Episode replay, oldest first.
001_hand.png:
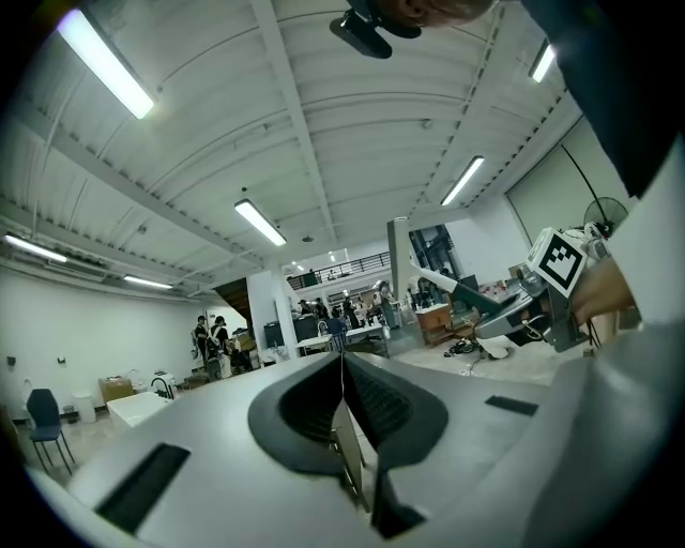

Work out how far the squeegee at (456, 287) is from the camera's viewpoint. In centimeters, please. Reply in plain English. Its depth is about 25 cm.
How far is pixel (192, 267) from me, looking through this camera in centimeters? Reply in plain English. Roughly 294 cm.
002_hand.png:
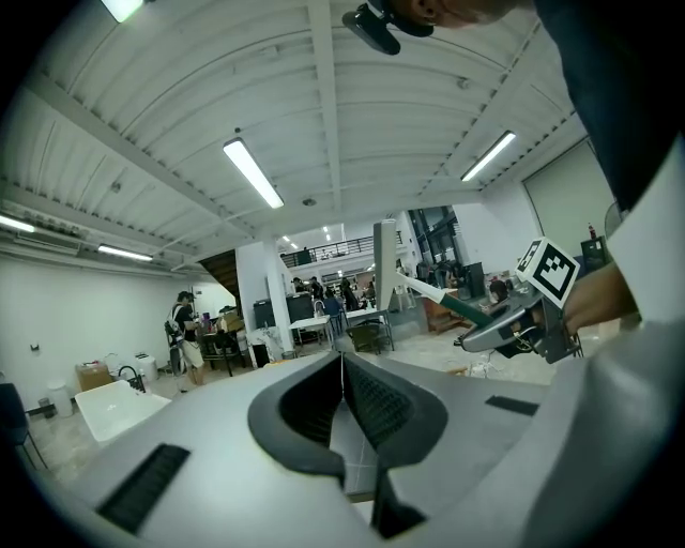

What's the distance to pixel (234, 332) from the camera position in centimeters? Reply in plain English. 300 cm, roughly.
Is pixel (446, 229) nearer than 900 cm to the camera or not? Yes
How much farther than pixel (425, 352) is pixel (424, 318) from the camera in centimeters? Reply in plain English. Pixel (424, 318) is 95 cm farther back.
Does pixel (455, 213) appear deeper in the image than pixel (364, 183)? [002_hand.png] Yes
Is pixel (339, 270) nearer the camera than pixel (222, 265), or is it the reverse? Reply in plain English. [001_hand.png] Looks like pixel (222, 265).
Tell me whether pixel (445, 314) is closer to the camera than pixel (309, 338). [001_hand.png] Yes
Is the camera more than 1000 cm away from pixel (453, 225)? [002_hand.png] No
